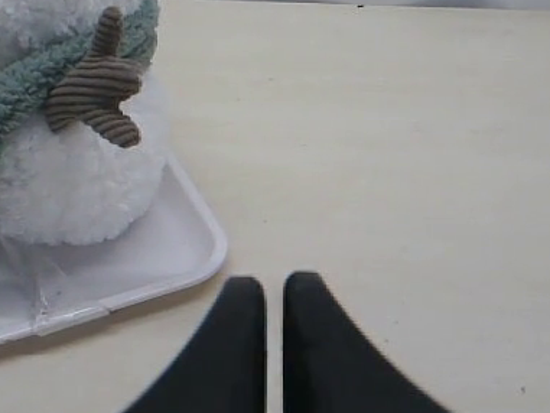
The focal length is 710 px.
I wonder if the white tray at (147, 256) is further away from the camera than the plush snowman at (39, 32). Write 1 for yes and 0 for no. 1
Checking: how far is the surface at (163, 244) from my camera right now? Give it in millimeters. 405
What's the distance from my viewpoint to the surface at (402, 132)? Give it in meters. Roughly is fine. 0.53
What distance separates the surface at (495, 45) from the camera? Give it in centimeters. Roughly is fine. 66
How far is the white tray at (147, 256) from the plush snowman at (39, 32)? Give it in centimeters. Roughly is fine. 15
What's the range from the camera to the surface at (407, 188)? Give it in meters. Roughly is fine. 0.47
